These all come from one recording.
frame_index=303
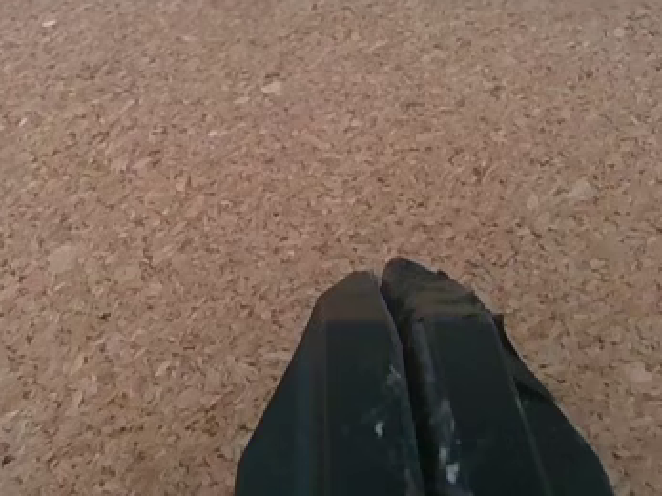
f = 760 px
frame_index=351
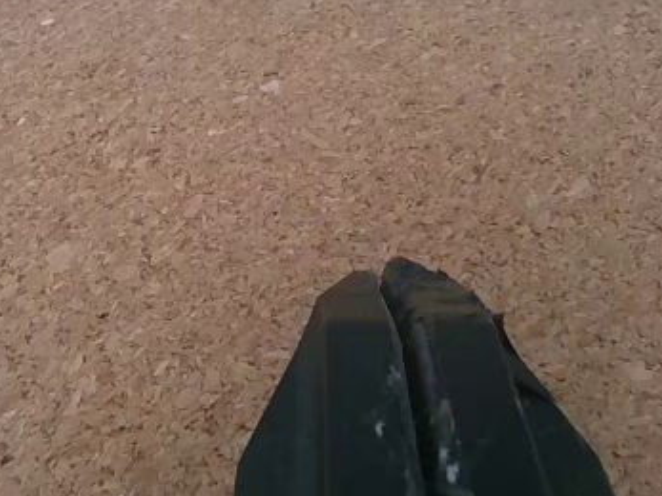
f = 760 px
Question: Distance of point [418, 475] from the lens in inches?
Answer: 2.4 in

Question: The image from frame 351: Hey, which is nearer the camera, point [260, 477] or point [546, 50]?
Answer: Point [260, 477]

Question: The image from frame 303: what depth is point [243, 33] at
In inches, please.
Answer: 6.4 in

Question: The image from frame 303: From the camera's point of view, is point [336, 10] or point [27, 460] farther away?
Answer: Point [336, 10]

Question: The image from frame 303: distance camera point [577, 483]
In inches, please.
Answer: 2.6 in

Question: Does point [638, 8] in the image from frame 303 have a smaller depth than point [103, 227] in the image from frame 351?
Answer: No

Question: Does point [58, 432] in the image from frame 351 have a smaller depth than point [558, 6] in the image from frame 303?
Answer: Yes

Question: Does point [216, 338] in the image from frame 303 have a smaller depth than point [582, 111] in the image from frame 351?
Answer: Yes

